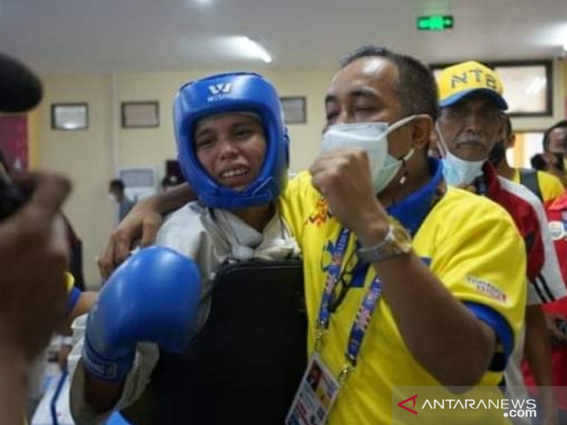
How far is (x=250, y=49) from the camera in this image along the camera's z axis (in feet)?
27.4

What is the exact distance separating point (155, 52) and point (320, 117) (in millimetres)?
2365

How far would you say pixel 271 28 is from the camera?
7327 mm

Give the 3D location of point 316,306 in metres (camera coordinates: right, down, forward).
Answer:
(0.06, 0.18, 1.32)

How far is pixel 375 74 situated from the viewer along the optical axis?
4.50 feet

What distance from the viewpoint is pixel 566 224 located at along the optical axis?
104 inches

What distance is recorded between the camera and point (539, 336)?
6.86ft

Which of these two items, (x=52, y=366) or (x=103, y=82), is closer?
(x=52, y=366)

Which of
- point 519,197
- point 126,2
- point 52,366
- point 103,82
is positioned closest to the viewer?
point 519,197

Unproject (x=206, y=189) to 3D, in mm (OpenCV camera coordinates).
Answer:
(-150, -44, 1382)

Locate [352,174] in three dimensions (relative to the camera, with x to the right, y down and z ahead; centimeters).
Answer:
(11, -6, 110)

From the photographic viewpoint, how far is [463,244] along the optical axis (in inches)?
47.3

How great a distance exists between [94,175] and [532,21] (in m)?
5.99

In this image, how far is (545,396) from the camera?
80.3 inches

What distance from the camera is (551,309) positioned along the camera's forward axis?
256 cm

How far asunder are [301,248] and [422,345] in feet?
1.33

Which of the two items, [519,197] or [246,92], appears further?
[519,197]

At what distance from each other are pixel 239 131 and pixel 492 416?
71cm

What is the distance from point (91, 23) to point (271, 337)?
6.33 meters

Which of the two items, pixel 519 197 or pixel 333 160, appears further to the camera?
pixel 519 197

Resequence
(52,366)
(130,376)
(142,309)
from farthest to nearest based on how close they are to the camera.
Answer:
(52,366) > (130,376) > (142,309)

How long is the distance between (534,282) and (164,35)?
20.6 feet

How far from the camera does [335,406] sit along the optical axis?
1.26 m
